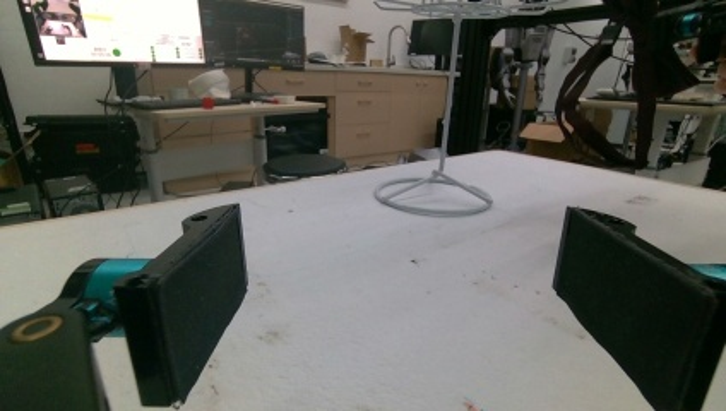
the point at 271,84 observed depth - 219 cm
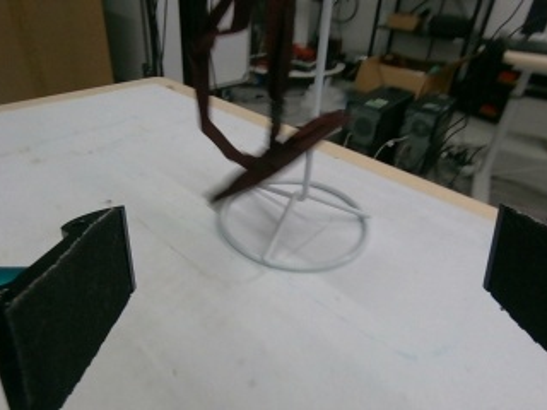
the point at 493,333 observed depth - 25 cm
